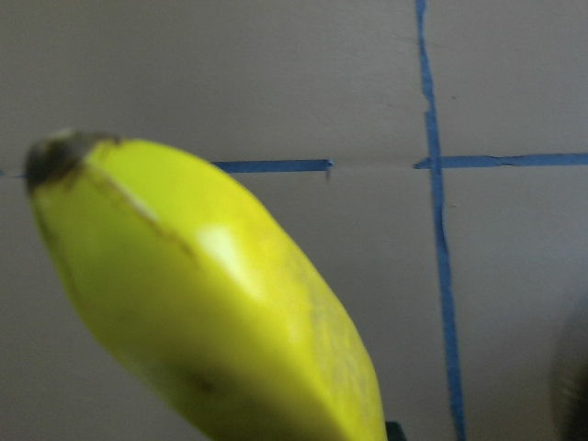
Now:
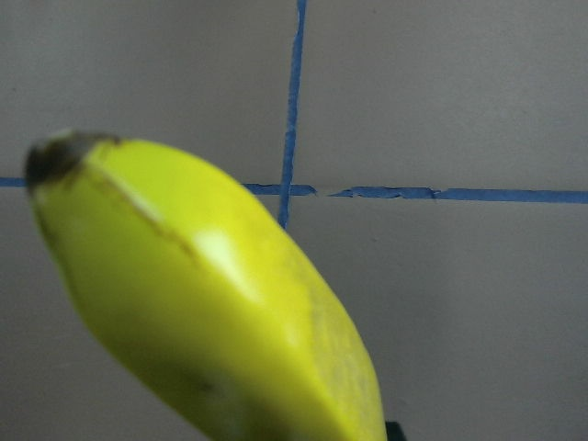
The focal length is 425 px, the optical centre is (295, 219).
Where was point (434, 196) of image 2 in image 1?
hidden
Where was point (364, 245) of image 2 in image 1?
hidden
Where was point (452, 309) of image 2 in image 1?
hidden
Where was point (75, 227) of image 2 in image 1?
moved
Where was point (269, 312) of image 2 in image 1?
moved
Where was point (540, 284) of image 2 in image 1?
hidden
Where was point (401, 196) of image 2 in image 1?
hidden
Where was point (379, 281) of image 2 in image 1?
hidden
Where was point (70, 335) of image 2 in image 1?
out of view
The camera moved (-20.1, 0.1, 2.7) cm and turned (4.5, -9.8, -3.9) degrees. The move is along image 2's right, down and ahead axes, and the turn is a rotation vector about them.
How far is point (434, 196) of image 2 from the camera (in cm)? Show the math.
Same point in image 1: hidden, so can't triangulate
Depth: about 35.7 cm
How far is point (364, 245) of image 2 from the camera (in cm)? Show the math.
Same point in image 1: hidden, so can't triangulate
Depth: about 35.7 cm
